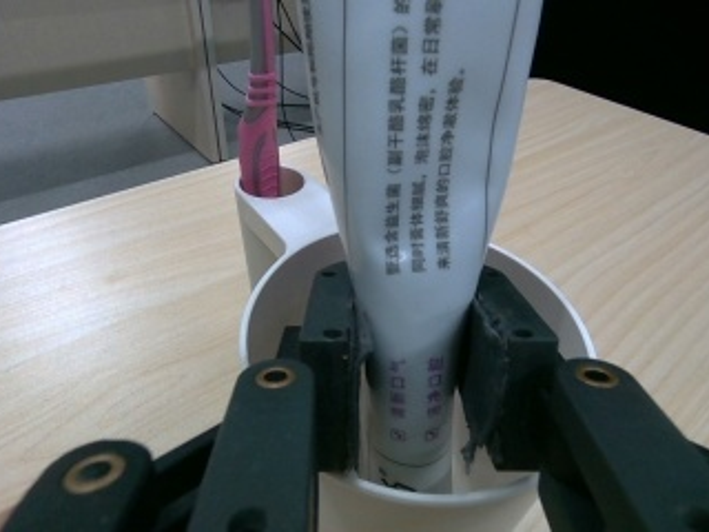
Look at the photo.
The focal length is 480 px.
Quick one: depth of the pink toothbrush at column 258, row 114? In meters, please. The camera is 0.128 m from the pink toothbrush at column 258, row 114.
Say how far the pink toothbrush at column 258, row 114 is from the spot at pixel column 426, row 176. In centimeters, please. I'd say 7.1 cm.
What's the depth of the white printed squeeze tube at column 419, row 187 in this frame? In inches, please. Close to 2.9 in.
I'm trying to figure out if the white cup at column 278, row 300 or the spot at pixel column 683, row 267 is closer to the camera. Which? Looks like the white cup at column 278, row 300.
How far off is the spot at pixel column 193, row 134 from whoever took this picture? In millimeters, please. Maybe 1743 mm.
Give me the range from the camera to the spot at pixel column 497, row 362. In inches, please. Looks like 3.0 in.
